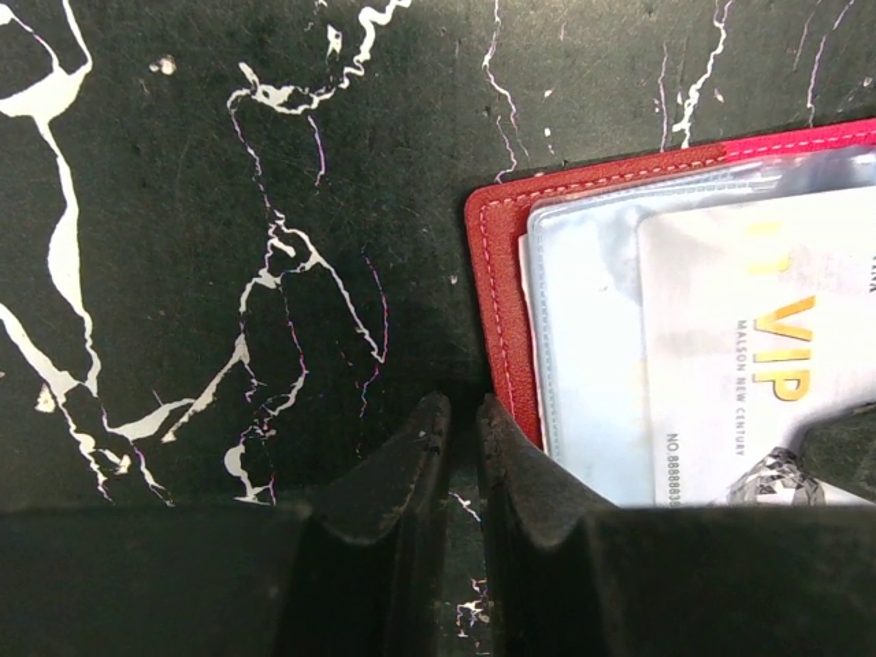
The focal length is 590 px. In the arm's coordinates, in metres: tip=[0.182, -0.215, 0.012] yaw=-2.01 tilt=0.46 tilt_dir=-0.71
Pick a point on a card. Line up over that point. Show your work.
Card: at (778, 274)
Going straight down, the gripper lands at: (461, 402)
Gap right in the picture ≈ 0.068 m
Gap up in the picture ≈ 0.036 m
Picture right, in the arm's axes = (cos(yaw), sin(yaw)) = (cos(-2.01), sin(-2.01)) = (-0.425, -0.905)
Picture up, in the arm's axes = (-sin(yaw), cos(yaw)) = (0.905, -0.425)
Move = gap right × picture right + gap up × picture up = 0.068 × (-0.425, -0.905) + 0.036 × (0.905, -0.425) = (0.004, -0.077) m
Target = tip + move = (0.182, -0.215) + (0.004, -0.077) = (0.186, -0.292) m
Length of the move = √(0.004² + (-0.077)²) = 0.077 m
Lined up to begin with (within 0.02 m)? 0.077 ≥ 0.02, so no
